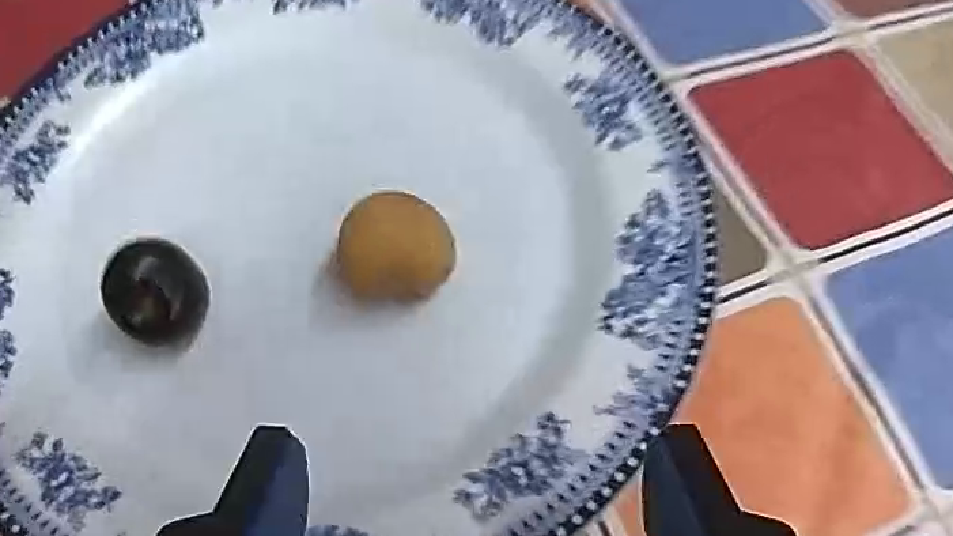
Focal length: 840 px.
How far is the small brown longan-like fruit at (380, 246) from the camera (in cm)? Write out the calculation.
Actual size ≈ 2.9 cm
Edges: (336, 246), (454, 246)
Size in the image = 454 - 336 = 118 px
Depth = focal length · actual size / size in the image = 840 · 2.9 / 118 = 20.6 cm
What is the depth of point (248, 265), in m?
0.217
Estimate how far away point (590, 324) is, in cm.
19.7
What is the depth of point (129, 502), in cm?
17.3
